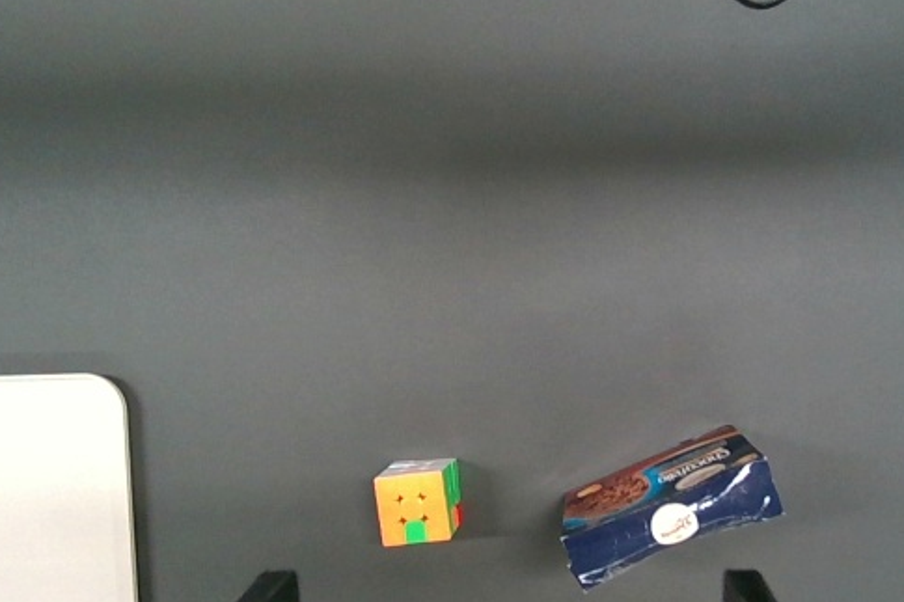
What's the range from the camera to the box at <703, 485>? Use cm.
roughly 53.3 cm
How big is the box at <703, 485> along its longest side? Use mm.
roughly 158 mm
